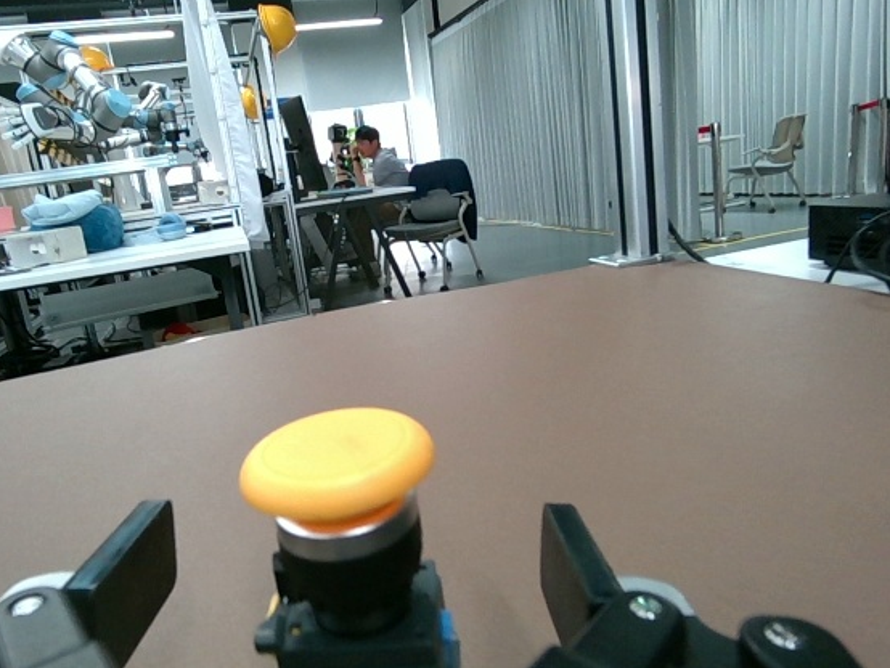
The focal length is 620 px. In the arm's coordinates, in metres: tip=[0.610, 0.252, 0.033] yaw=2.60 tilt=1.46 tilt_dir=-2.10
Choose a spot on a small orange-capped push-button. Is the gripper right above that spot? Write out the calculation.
Small orange-capped push-button: at (341, 514)
Spot straight below the gripper: (375, 651)
Gap right in the picture ≈ 0.006 m (as if seen from straight overhead; perspective puts the point's pixel left of the landing spot)
Gap up in the picture ≈ -0.057 m (as if seen from straight overhead; perspective puts the point's pixel above the landing spot)
Picture right, in the arm's axes = (cos(yaw), sin(yaw)) = (cos(2.60), sin(2.60)) = (-0.857, 0.516)
Picture up, in the arm's axes = (-sin(yaw), cos(yaw)) = (-0.516, -0.857)
Move = gap right × picture right + gap up × picture up = 0.006 × (-0.857, 0.516) + (-0.057) × (-0.516, -0.857) = (0.024, 0.052) m
Target = tip + move = (0.610, 0.252) + (0.024, 0.052) = (0.634, 0.304) m
Distance to move = √(0.024² + 0.052²) = 0.057 m
Lined up (within 0.02 m)? 0.057 ≥ 0.02, so no
